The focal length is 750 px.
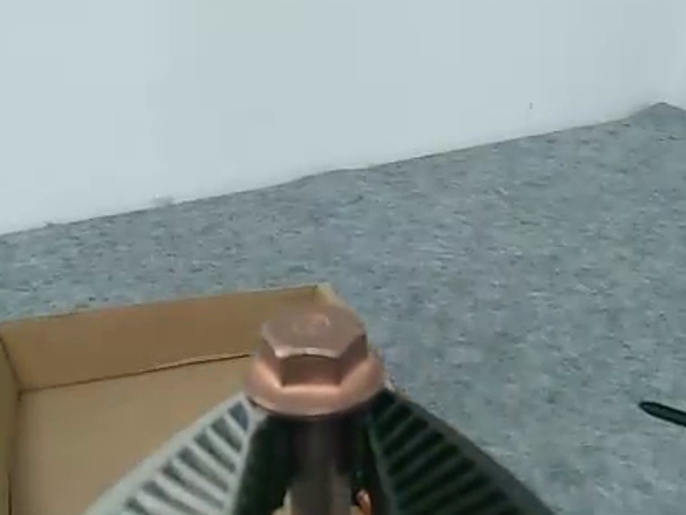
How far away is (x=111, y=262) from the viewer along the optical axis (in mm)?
410

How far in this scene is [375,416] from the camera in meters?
0.110

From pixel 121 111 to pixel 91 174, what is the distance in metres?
0.042

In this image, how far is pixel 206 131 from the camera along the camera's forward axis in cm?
46.2

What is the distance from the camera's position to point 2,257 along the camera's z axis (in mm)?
405

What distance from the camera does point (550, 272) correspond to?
0.426m

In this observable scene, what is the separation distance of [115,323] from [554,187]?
0.309m

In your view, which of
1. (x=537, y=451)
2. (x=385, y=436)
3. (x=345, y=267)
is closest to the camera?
(x=385, y=436)

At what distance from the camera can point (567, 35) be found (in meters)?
0.555

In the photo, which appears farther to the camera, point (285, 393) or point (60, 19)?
point (60, 19)

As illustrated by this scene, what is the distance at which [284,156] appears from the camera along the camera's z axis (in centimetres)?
49.9

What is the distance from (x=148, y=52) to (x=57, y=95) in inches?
2.10

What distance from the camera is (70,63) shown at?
403 millimetres

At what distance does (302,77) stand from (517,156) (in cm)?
16.9

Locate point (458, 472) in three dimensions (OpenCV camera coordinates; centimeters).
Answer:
(1.5, 2.8, 9.5)

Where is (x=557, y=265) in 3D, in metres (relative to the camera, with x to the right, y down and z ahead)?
(0.125, 0.005, 0.431)

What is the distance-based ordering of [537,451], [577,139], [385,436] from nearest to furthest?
[385,436] < [537,451] < [577,139]

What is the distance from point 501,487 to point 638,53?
59.1cm

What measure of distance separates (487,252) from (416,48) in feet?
0.502

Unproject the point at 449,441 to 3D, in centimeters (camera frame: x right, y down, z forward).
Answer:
(1.5, 2.5, 10.1)

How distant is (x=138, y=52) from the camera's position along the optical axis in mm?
416

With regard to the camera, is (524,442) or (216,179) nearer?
(524,442)
